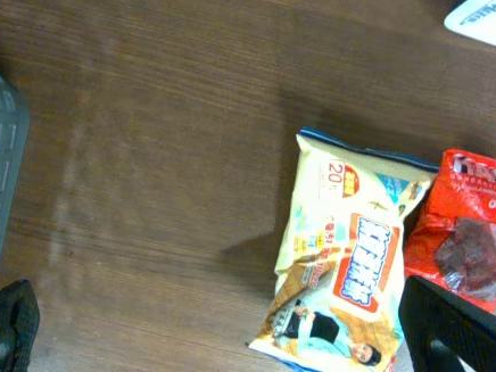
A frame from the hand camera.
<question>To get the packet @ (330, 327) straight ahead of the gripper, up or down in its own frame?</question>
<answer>down</answer>
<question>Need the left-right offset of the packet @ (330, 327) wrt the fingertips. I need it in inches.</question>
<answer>4 to the right</answer>
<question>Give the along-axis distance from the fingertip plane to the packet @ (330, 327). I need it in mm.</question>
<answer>151</answer>
